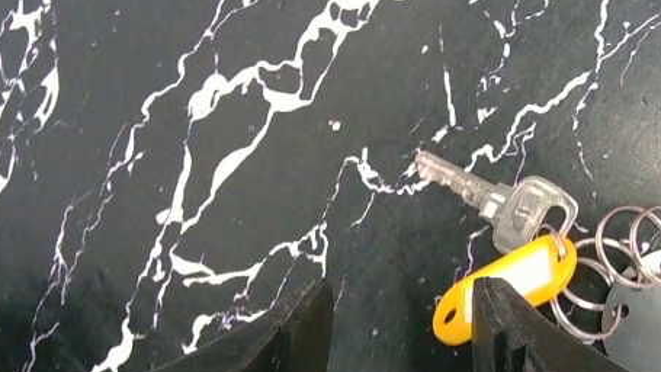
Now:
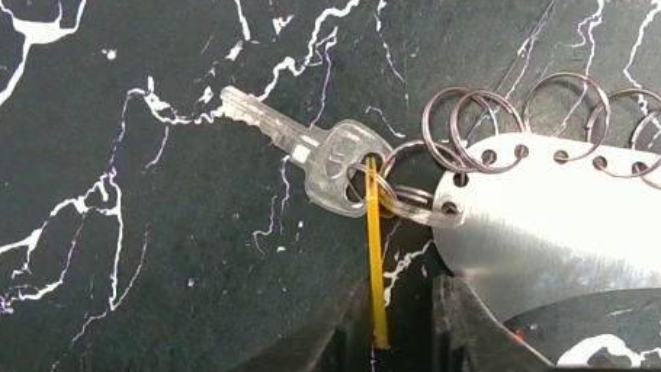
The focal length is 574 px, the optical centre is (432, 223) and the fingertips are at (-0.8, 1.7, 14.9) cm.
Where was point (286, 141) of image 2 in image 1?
[475, 198]
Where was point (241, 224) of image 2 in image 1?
[426, 288]
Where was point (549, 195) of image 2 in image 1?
out of view
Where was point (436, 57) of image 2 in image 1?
[628, 160]
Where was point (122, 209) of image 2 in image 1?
[327, 258]
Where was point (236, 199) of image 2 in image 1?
[423, 265]
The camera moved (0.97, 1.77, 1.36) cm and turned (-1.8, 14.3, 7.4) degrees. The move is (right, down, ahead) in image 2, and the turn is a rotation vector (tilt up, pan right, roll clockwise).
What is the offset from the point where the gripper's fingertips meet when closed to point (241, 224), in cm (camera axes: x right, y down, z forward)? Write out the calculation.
Same point in image 1: (426, 288)
Lens distortion: small
Without the rotation = (426, 288) rotated by (1.8, -14.3, -7.4) degrees = (288, 281)
Shift in y = 281 - 224 = 57 px
Pixels from centre = 281 - 223 = 58 px
Depth = (focal length * move down - pixels from centre * move ahead) / shift = (574 * 1.77 - 58 * 1.36) / 57 = (1015.98 - 78.88) / 57 = 937.1 / 57 = 16.4 cm
Right of the camera = (x - centre x) * depth / focal length = (241 - 432) * 16.4 / 574 = -5.5 cm
Down from the camera = (y - centre y) * depth / focal length = (224 - 223) * 16.4 / 574 = 0.0 cm
Offset = (right, down, depth) - fingertips = (-5.5, 0.0, 16.4) - (-0.8, 1.7, 14.9) = (-4.7, -1.7, 1.5) cm
Is that point where the fingertips would close? no
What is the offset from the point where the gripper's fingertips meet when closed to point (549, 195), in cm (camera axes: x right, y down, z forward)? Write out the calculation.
Same point in image 1: out of view, so can't triangulate
Estimated depth ≈ 15.1 cm
Right of the camera = (x - centre x) * depth / focal length = (549 - 432) * 15.1 / 574 = 3.1 cm
Down from the camera = (y - centre y) * depth / focal length = (195 - 223) * 15.1 / 574 = -0.7 cm
Offset = (right, down, depth) - fingertips = (3.1, -0.7, 15.1) - (-0.8, 1.7, 14.9) = (3.9, -2.4, 0.2) cm
Is that point where the fingertips would close? no
